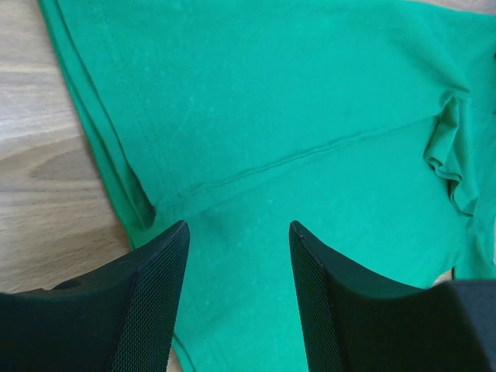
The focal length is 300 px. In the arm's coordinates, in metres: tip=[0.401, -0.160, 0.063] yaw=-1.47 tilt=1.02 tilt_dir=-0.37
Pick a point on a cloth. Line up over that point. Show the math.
Cloth: pixel (240, 118)
Where the gripper would land: (191, 214)
Error right in the picture: about 0.038 m
Error up in the picture: about 0.065 m
Picture right, in the arm's axes = (cos(yaw), sin(yaw)) = (cos(-1.47), sin(-1.47)) = (0.101, -0.995)
Picture up, in the arm's axes = (-sin(yaw), cos(yaw)) = (0.995, 0.101)
Move = error right * picture right + error up * picture up = 0.038 * (0.101, -0.995) + 0.065 * (0.995, 0.101) = (0.069, -0.031) m
Target = tip + move = (0.401, -0.160) + (0.069, -0.031) = (0.470, -0.191) m
Length of the move = sqrt(0.069^2 + (-0.031)^2) = 0.076 m
Lined up to begin with (within 0.02 m)? 0.076 >= 0.02, so no
